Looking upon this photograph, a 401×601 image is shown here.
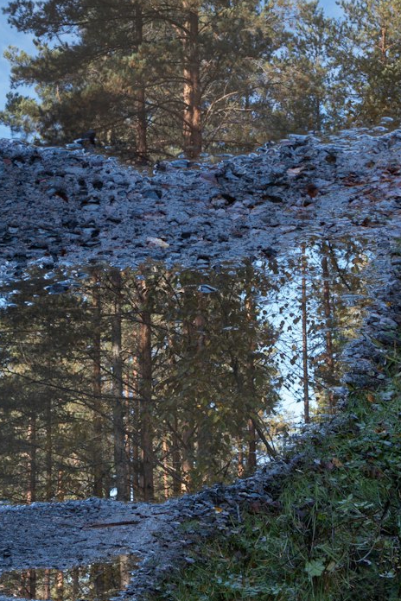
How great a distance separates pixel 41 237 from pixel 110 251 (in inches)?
21.8

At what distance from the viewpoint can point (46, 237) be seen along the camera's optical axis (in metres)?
6.14

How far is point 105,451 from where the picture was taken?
4843mm

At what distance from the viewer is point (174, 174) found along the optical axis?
6.76 meters

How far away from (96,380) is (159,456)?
0.61 meters

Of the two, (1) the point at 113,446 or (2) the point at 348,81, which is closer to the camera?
(1) the point at 113,446

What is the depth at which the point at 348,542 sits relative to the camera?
335 cm

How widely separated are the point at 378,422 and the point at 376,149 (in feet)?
10.7

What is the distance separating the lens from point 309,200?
253 inches

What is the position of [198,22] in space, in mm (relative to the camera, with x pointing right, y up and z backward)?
(-23, 3816, -10844)

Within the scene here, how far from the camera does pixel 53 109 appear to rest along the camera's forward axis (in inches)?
395

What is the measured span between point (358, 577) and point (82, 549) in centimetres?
210

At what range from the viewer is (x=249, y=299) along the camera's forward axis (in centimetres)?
557

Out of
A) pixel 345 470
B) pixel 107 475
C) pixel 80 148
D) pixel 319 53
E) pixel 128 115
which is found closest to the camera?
pixel 345 470

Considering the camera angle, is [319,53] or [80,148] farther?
[319,53]

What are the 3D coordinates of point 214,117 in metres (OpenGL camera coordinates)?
(0.17, 2.11, -9.24)

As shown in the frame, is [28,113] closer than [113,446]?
No

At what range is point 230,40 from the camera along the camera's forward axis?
36.4 ft

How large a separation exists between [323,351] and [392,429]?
1252 mm

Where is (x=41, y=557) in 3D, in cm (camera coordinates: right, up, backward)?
(-94, -148, -488)

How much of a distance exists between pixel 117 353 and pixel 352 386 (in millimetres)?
1500

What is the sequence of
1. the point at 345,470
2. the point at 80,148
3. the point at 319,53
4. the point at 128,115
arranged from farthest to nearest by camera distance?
the point at 319,53, the point at 128,115, the point at 80,148, the point at 345,470

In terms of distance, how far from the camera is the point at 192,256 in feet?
19.7
